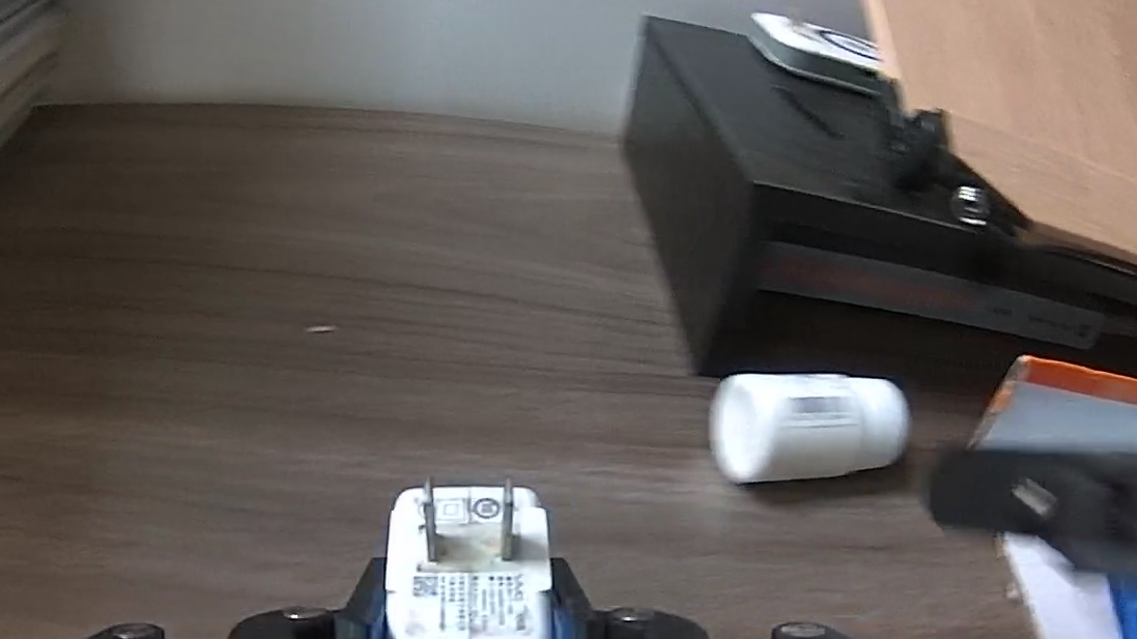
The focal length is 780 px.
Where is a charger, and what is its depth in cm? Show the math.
Position in the image: (470, 633)
Endpoints: (385, 617), (555, 617)
Size in pixels = 555 − 385 = 170 px
Real size ≈ 2.6 cm
Distance from the camera = focal length × real size / size in pixels = 780 × 2.6 / 170 = 11.9 cm
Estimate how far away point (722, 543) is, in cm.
20.5
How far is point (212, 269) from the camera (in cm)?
27.5
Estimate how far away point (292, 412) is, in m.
0.225
